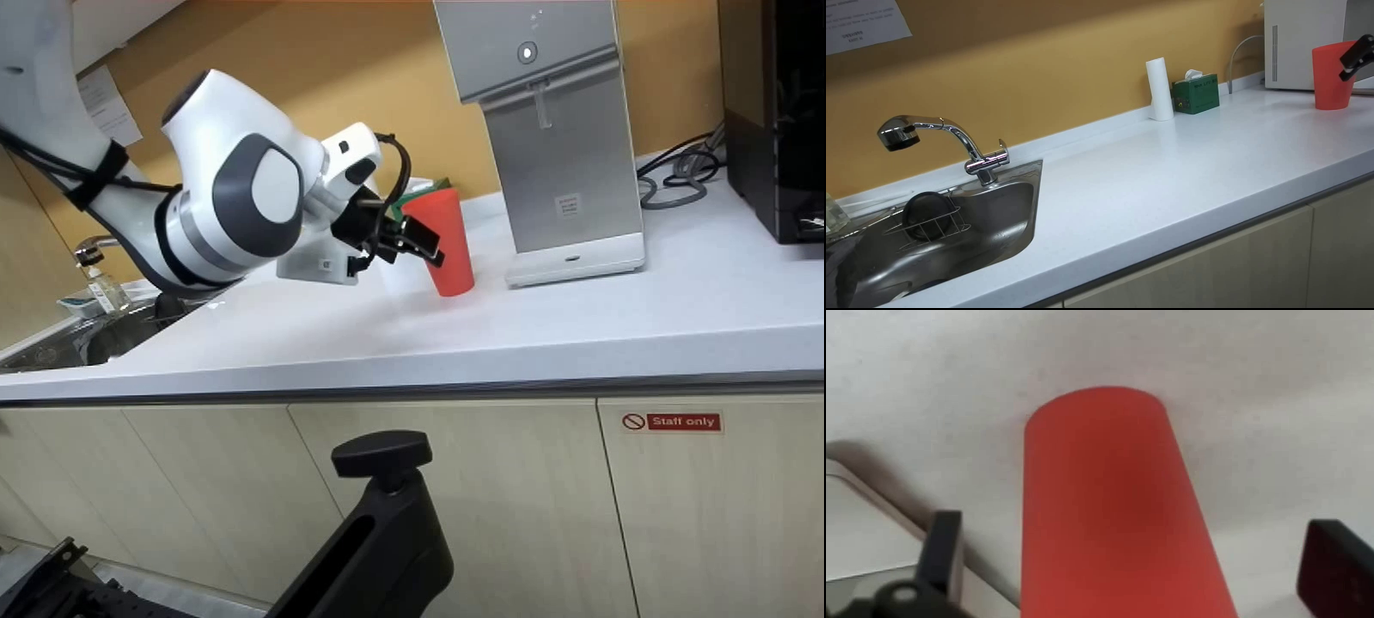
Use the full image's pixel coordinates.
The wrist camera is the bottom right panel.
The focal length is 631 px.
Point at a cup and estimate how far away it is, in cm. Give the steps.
Position in the image: (1117, 532)
Edges: (1020, 583), (1203, 518)
Size in pixels = sqrt((1203 - 1020)^2 + (583 - 518)^2) = 194 px
Physical size ≈ 6.5 cm
Depth = focal length * physical size / size in pixels = 631 * 6.5 / 194 = 21.1 cm
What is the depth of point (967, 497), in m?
0.31
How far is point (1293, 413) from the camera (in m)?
0.26
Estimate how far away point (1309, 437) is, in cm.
28.2
